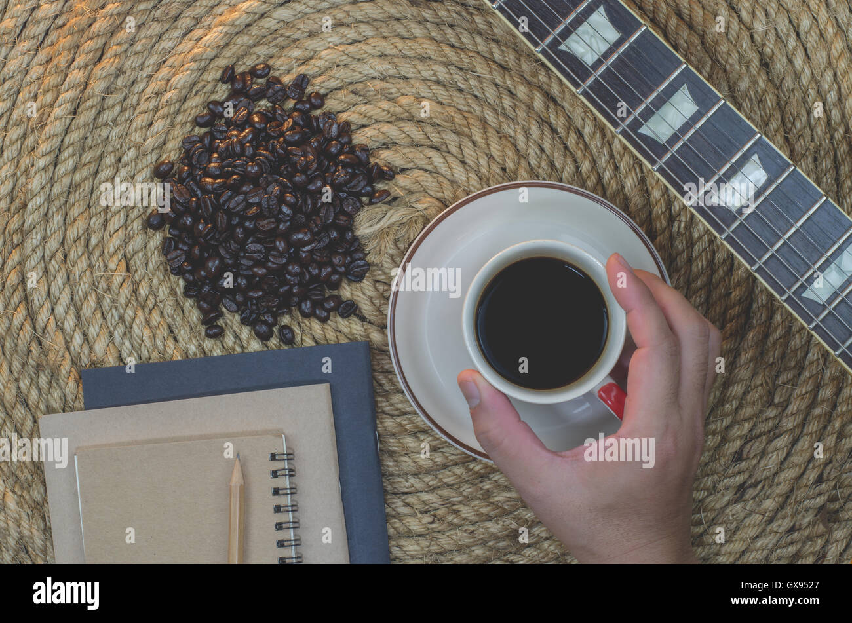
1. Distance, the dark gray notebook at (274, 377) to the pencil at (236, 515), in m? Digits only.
0.077
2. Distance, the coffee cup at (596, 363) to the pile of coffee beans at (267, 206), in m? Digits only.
0.196
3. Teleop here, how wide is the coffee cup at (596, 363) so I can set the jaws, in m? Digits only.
0.077
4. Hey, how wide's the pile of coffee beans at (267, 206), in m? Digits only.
0.129
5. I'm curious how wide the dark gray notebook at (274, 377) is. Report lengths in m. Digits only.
0.166
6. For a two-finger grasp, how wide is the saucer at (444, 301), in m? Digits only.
0.143
